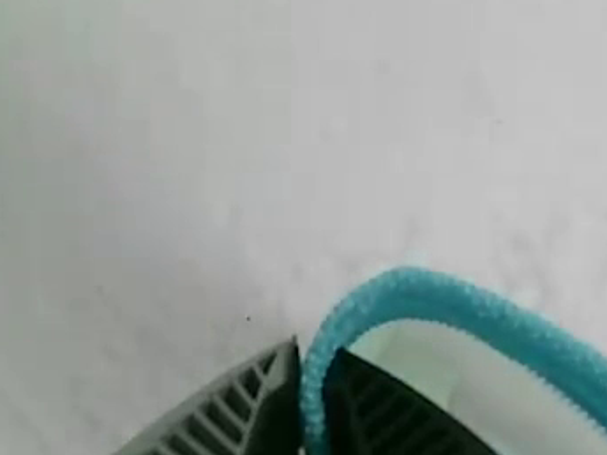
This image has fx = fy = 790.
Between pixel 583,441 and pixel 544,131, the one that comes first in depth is pixel 583,441.
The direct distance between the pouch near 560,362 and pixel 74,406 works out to 0.179m.
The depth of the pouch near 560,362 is 0.279m.
